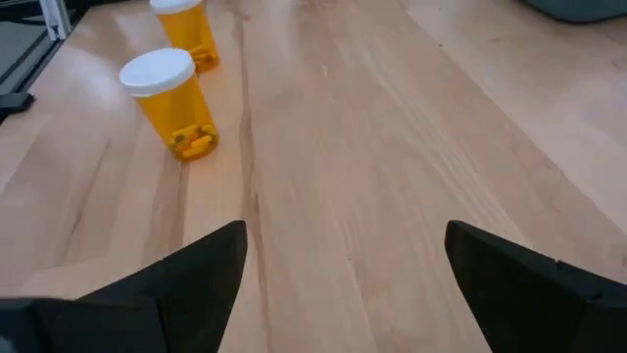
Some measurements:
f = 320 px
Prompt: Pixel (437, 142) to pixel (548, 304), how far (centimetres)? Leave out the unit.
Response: 16.7

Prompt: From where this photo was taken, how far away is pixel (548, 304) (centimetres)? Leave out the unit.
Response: 6.5

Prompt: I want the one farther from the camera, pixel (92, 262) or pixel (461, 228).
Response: pixel (92, 262)

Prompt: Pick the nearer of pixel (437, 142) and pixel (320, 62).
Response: pixel (437, 142)

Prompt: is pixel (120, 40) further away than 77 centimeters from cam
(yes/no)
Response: No.

